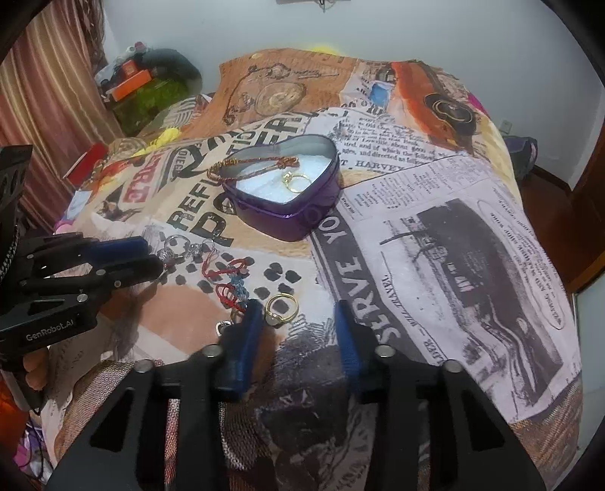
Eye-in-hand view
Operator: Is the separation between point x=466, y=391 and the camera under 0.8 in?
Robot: no
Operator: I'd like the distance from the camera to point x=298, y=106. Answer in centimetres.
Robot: 43.1 cm
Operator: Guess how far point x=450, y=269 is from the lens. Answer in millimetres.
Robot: 129 mm
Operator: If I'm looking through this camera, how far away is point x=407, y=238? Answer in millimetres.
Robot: 149 mm
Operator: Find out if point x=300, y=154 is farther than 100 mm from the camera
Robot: yes
